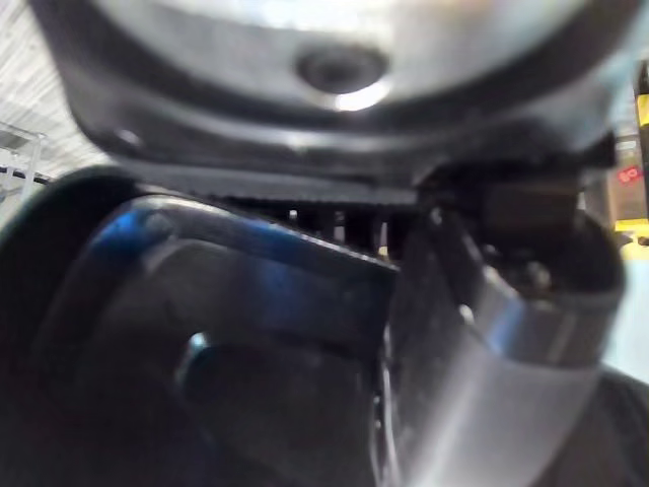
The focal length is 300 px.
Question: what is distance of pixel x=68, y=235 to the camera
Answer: Its depth is about 0.141 metres.

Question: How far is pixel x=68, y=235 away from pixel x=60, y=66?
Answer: About 0.143 metres apart.

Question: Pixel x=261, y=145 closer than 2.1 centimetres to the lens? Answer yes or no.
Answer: no

